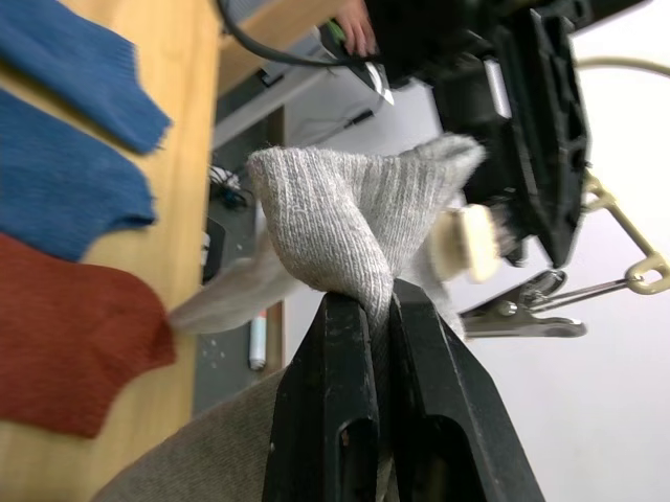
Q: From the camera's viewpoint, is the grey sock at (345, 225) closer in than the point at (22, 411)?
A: yep
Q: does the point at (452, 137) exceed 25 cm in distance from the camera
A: nope
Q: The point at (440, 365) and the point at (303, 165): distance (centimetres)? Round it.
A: 5 cm
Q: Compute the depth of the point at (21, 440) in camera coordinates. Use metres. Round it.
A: 0.18 m
